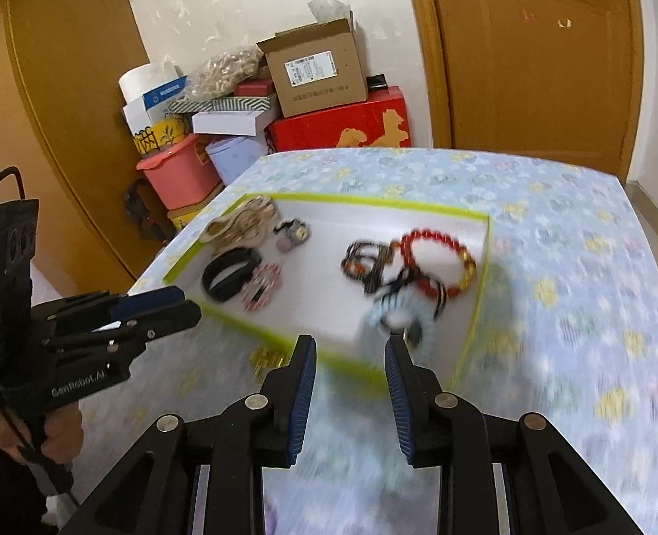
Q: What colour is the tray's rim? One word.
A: Green
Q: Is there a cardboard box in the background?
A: Yes, there is.
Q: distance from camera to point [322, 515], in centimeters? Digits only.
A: 12.4
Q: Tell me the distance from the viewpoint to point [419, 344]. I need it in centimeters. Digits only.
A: 18.3
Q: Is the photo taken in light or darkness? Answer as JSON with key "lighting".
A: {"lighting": "light"}
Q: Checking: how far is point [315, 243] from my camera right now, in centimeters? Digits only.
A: 28.8
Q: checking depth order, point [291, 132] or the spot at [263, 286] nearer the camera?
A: spot at [263, 286]
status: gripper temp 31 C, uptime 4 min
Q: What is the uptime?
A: 4 min
